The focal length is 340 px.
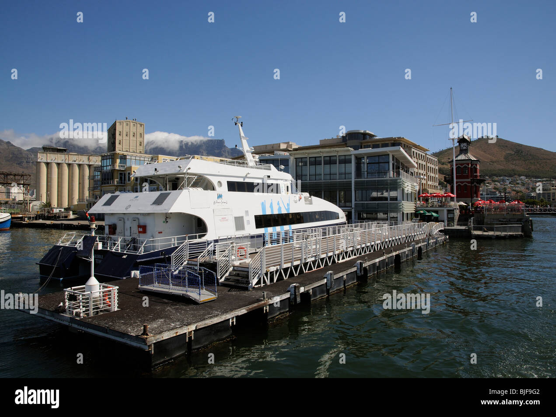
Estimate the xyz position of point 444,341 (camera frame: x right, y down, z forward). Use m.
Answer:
(5.75, 4.60, 11.76)

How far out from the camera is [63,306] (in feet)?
35.4

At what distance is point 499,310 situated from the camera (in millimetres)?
15060

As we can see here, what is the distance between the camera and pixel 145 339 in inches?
335

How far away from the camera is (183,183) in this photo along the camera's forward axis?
63.3ft

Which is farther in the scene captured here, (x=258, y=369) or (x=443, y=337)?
(x=443, y=337)

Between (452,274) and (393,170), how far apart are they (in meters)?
22.7

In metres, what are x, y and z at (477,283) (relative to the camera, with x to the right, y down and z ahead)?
(11.77, 4.44, 20.12)

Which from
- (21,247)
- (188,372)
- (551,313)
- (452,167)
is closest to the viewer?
(188,372)

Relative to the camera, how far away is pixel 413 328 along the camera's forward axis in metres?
13.0

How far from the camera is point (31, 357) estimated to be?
10.2 metres

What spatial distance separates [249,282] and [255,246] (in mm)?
6253

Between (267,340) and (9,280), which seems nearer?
(267,340)

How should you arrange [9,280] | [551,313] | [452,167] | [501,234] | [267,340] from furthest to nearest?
[452,167] → [501,234] → [9,280] → [551,313] → [267,340]

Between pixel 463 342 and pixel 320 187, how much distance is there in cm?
3545

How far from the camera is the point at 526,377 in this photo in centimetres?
950

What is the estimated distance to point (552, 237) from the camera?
45577 millimetres

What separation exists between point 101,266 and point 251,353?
32.8ft

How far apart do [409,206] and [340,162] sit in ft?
35.0

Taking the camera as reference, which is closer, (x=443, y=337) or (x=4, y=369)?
(x=4, y=369)

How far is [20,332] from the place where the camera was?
39.6ft

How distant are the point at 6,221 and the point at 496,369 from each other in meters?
69.4

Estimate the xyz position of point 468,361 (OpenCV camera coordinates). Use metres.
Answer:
(5.80, 4.66, 10.38)
